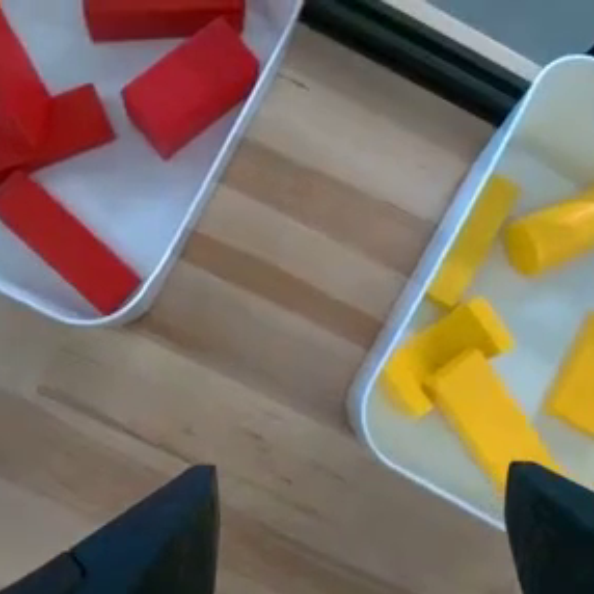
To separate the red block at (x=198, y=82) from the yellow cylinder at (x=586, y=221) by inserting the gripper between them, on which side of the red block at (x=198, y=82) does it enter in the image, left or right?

right

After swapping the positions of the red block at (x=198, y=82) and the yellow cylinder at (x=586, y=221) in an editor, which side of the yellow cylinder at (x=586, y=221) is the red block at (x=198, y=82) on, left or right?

right

